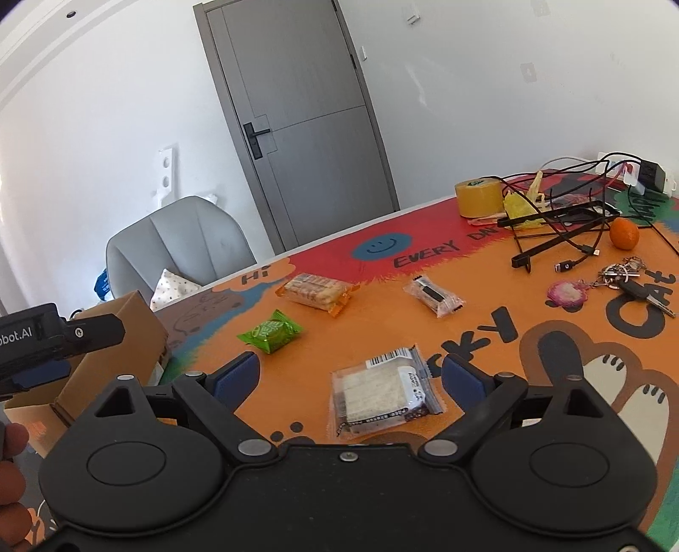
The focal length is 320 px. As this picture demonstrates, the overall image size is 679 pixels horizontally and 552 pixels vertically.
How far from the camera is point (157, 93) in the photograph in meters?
1.410

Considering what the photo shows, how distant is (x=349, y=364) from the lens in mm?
274

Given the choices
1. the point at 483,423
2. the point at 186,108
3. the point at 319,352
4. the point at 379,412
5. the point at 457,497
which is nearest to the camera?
the point at 457,497

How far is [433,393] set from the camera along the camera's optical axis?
0.662ft

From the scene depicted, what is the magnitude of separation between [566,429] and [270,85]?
2000 millimetres

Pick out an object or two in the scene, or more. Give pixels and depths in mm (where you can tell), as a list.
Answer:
- yellow tape roll (480,197): 456 mm
- orange fruit (623,233)
- green packet (271,331): 309 mm

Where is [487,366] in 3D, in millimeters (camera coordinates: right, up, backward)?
(107, -67, -223)

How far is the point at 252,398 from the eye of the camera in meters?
0.265

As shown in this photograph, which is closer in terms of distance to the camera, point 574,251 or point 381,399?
point 381,399

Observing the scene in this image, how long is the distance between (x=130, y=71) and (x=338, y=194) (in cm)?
162.8

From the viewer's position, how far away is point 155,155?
1560mm

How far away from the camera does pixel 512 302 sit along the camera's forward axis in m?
0.277

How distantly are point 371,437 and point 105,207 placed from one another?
7.176 feet

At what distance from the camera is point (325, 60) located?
1593 millimetres

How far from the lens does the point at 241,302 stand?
453 millimetres

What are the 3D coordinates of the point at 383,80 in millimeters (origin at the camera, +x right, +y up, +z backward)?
(185, 1068, -1450)

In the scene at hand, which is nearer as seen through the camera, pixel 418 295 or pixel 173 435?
pixel 173 435

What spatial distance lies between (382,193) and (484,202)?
64.06 inches
